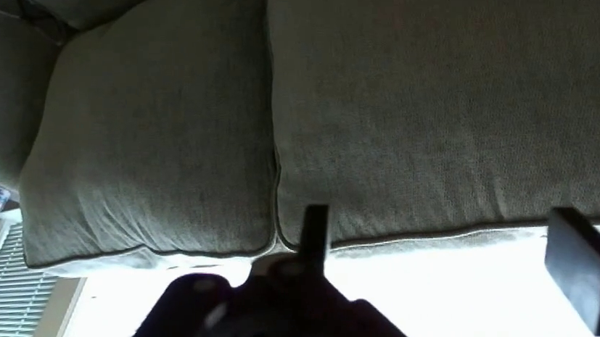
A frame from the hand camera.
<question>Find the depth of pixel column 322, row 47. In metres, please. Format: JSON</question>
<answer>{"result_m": 0.659}</answer>
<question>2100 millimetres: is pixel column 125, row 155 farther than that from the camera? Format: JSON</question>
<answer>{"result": false}</answer>
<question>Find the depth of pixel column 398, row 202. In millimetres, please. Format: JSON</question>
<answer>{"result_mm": 596}</answer>
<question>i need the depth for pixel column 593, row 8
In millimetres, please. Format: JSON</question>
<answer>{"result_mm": 460}</answer>
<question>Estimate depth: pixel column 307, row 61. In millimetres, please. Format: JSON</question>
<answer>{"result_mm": 676}</answer>
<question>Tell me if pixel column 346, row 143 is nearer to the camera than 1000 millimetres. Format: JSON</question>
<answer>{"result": true}</answer>
